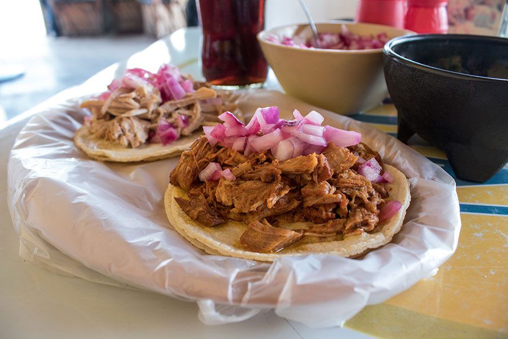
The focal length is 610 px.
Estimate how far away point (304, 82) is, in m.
0.505
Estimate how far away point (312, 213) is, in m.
0.370
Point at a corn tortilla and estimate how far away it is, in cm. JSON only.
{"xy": [233, 229], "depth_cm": 37.7}
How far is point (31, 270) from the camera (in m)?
0.358
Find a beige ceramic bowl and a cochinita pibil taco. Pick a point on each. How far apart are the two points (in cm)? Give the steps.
Beige ceramic bowl: pixel (329, 68), depth ≈ 48.6 cm
Cochinita pibil taco: pixel (285, 190), depth ≈ 36.8 cm
Difference in the image plane ≈ 10.3 cm
Depth difference = 48.6 − 36.8 = 11.8 cm
Distance = √(difference in the image plane² + depth difference²) = √(10.3² + 11.8²) = 15.7 cm
